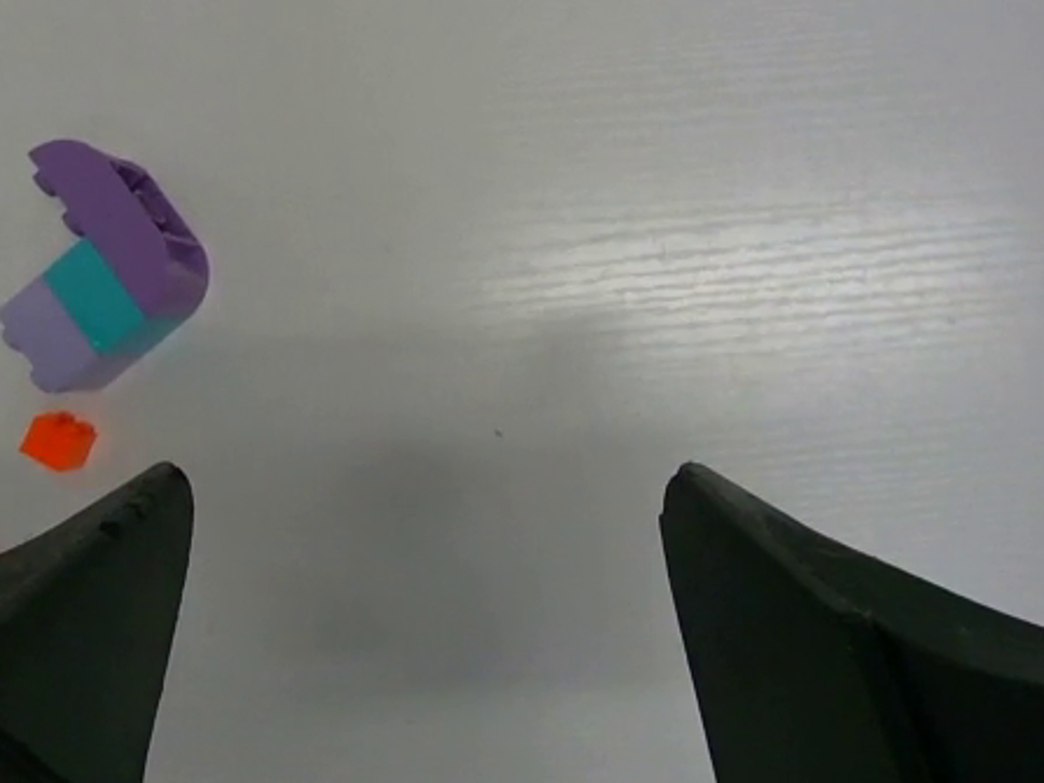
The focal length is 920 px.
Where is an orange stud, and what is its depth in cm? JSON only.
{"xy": [57, 442], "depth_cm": 29.5}
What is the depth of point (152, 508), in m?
0.127
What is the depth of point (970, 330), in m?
0.271
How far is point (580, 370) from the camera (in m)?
0.286
